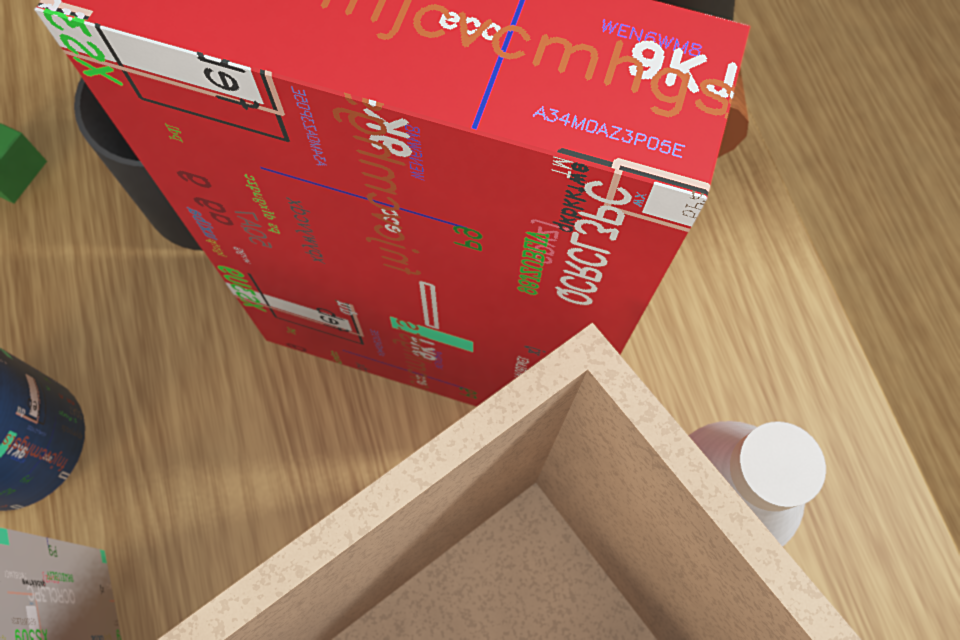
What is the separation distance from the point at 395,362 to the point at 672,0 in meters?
0.229

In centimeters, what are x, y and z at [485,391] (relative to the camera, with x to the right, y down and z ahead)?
(0.3, 3.9, 44.8)

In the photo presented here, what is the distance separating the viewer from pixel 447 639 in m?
0.438

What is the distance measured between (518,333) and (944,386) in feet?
4.415

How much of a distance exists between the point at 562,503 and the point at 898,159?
4.733 feet

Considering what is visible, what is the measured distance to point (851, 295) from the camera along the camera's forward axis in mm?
1492

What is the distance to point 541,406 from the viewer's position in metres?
0.264

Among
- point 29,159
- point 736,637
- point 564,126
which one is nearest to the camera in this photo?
point 564,126

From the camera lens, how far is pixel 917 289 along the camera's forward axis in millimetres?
1498

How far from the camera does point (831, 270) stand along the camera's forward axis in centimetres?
150.9

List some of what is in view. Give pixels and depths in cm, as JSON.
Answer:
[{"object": "box", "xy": [421, 163], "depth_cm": 24.3}]

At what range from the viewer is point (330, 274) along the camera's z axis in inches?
13.96

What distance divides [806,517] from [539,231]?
11.75 inches

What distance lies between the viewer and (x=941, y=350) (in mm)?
1457

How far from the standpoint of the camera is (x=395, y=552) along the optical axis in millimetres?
321

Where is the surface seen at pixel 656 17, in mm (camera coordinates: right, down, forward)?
(50, -85, 233)

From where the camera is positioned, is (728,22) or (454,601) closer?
(728,22)

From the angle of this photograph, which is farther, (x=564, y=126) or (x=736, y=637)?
(x=736, y=637)
